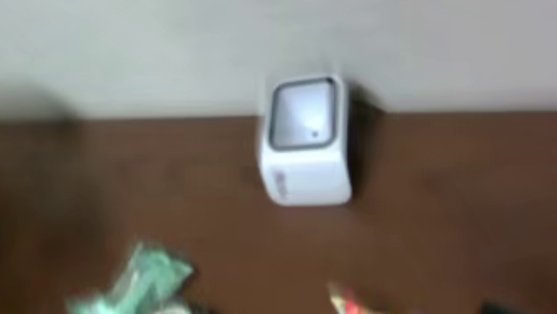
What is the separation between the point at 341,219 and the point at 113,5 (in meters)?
0.382

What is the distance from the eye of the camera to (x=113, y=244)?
63.1 centimetres

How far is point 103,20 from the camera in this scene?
68.8 centimetres

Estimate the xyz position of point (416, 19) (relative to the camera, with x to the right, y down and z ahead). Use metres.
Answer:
(0.132, -0.135, 0.567)

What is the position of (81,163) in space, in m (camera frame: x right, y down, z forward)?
(-0.289, 0.010, 0.765)

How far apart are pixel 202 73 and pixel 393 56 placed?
240 mm

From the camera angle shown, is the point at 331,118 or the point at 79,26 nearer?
the point at 331,118

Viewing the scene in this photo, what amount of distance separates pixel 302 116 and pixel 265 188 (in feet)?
0.325

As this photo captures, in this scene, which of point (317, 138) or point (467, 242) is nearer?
point (467, 242)

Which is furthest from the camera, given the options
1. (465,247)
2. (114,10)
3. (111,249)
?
(114,10)

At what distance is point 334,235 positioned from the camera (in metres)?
0.554

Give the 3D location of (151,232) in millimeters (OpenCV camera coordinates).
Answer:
(-149, 89, 627)

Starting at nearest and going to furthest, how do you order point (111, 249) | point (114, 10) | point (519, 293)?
point (519, 293) → point (111, 249) → point (114, 10)

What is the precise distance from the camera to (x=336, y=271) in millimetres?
525

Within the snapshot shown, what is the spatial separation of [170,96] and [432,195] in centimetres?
37.7

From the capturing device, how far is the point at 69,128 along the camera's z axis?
84.3 cm

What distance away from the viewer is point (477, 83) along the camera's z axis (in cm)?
60.2

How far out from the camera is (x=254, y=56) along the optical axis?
2.160ft

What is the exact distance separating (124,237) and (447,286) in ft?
1.156

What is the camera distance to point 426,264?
506 millimetres

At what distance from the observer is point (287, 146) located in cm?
56.5

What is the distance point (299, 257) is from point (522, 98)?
0.279m

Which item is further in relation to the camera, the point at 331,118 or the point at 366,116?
the point at 366,116
